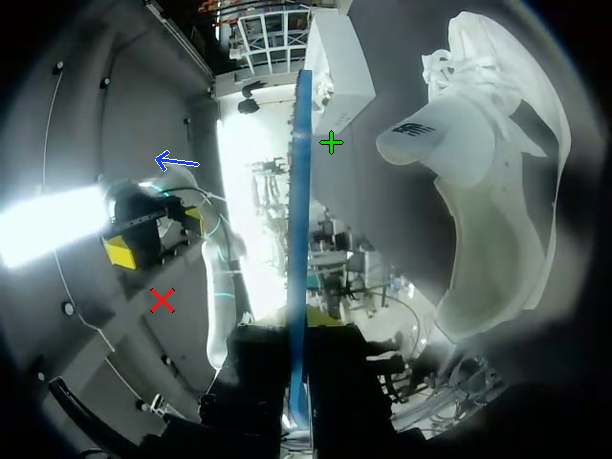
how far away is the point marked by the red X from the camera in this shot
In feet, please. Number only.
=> 7.4
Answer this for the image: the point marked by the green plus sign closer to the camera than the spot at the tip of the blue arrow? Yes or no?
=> yes
